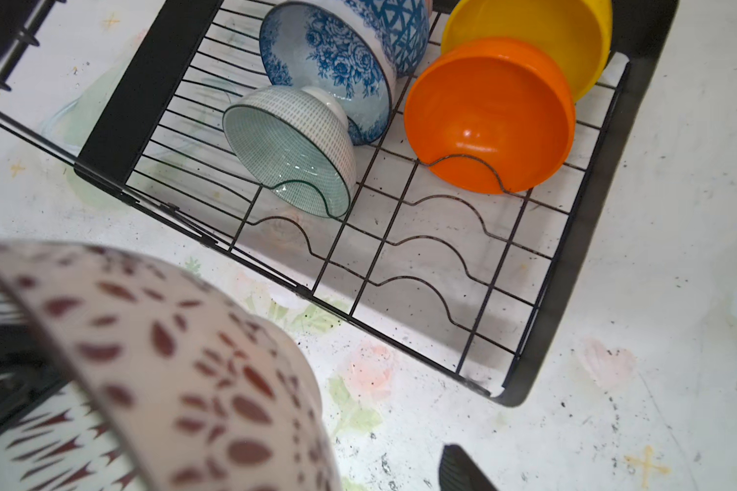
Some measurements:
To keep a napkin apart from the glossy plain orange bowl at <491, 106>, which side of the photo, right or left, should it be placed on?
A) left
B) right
A

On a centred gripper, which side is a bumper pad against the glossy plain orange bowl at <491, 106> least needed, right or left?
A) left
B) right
A

